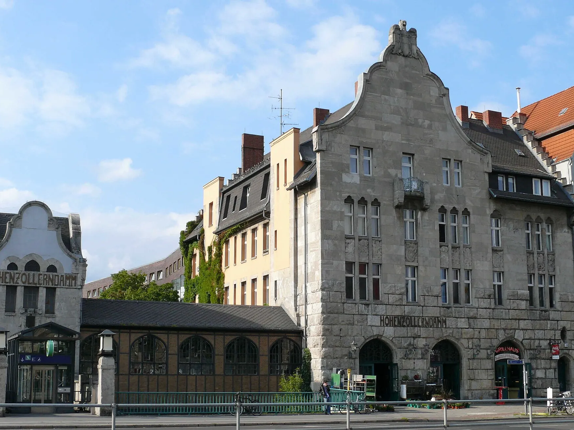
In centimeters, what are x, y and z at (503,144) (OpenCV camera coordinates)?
(1446, -471, 5300)

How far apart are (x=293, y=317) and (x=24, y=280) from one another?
47.1 feet

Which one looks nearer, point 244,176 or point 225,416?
point 225,416

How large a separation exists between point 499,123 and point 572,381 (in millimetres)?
18210

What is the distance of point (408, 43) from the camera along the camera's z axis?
1819 inches

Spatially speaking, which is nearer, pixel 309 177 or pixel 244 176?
pixel 309 177

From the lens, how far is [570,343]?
48707 millimetres

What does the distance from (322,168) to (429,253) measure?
808 cm

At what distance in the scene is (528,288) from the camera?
47.9 m

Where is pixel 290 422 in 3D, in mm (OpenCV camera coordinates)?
(110, 7301, 27859)

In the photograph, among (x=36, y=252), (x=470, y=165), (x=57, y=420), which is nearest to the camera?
(x=57, y=420)

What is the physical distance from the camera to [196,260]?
61.0 metres

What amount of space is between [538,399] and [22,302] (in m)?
26.2

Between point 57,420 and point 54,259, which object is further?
point 54,259

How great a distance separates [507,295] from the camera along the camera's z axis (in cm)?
4691

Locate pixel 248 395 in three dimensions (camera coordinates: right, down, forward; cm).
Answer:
(-189, 890, 3910)

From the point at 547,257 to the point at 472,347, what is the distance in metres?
8.30

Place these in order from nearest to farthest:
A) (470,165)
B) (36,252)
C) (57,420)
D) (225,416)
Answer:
(57,420), (225,416), (36,252), (470,165)

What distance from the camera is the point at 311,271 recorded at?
4253 cm

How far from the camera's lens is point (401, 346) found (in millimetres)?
42891

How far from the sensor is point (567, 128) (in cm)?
5224

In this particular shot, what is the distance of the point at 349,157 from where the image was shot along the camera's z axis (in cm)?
4343

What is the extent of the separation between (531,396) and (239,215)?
2150 centimetres
